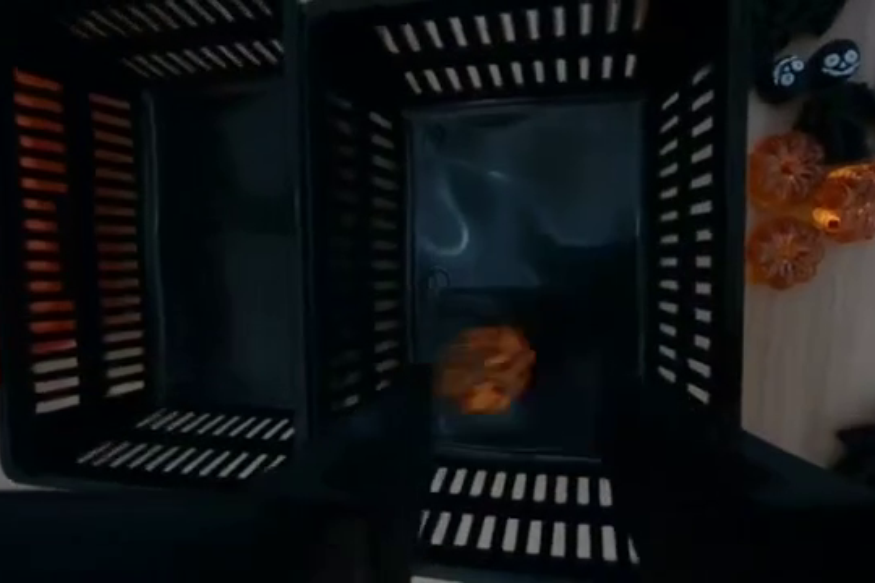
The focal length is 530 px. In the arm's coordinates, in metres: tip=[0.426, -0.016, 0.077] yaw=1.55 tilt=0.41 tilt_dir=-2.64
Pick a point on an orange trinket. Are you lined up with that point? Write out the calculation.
Orange trinket: pixel (485, 365)
Going straight down, the gripper lands at: (538, 346)
Offset right in the picture ≈ -0.017 m
Offset up in the picture ≈ -0.005 m
Picture right, in the arm's axes = (cos(yaw), sin(yaw)) = (cos(1.55), sin(1.55)) = (0.021, 1.000)
Picture up, in the arm's axes = (-sin(yaw), cos(yaw)) = (-1.000, 0.021)
Move = offset right × picture right + offset up × picture up = -0.017 × (0.021, 1.000) + (-0.005) × (-1.000, 0.021) = (0.005, -0.017) m
New position = tip + move = (0.426, -0.016) + (0.005, -0.017) = (0.431, -0.033) m
Distance to move = √(0.005² + (-0.017)²) = 0.018 m
Lined up (within 0.02 m)? 0.018 < 0.02, so yes
